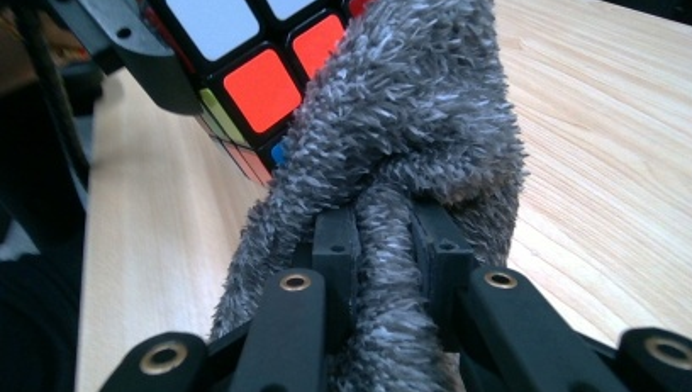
Operator: How far does the camera sit from the grey cloth near [411, 151]? I need it in millimeters. Roughly is fine.
Robot: About 94 millimetres.
Operator: How far does the camera sit from the surface at [611, 287]? I need it in millimeters. Roughly is fine.
Robot: About 186 millimetres.
Operator: How far does the camera sit from the surface at [680, 370]? I need it in millimeters. Roughly is fine.
Robot: About 52 millimetres.
Operator: How far does the camera sit from the surface at [450, 201]? I need it in millimeters. Roughly is fine.
Robot: About 96 millimetres.
